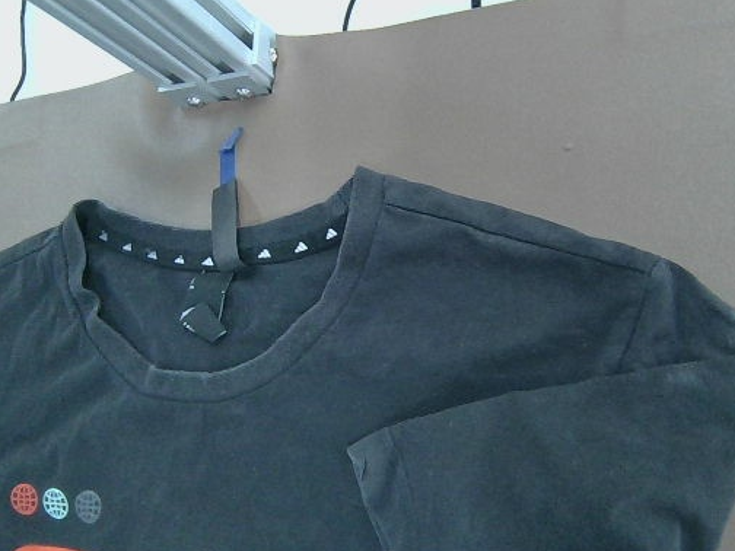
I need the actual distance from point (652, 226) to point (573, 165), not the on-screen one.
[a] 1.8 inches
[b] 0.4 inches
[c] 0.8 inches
a
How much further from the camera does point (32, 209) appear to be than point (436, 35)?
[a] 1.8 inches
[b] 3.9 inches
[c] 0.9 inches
b
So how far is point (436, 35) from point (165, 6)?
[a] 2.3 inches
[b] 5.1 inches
b
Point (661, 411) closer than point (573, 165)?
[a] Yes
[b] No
a
